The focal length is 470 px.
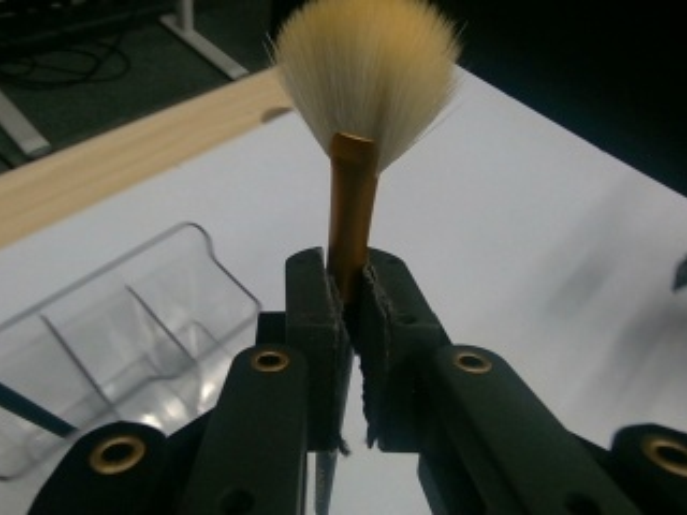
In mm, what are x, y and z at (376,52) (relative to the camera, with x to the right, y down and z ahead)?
(5, -35, 79)

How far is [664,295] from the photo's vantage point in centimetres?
43.5

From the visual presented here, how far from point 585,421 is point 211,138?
404mm

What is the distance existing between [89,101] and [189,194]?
4.196 ft

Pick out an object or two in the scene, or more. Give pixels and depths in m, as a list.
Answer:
- brush (353,211): 0.093 m

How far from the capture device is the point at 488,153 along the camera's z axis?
51.0 centimetres

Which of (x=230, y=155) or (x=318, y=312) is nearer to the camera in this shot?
(x=318, y=312)

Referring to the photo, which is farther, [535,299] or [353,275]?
[535,299]

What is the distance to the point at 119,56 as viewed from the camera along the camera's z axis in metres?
1.547

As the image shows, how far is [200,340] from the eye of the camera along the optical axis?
11.45 inches

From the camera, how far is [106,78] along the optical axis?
146.7 cm

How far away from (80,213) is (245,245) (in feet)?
0.434

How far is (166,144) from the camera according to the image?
44.5 centimetres

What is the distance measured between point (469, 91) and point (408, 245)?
277 mm

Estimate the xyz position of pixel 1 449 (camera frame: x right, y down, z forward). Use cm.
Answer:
(-13.6, 7.7, 17.2)

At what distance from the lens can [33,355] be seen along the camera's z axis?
0.204m

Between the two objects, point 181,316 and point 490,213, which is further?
point 490,213

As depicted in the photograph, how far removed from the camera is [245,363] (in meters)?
0.072
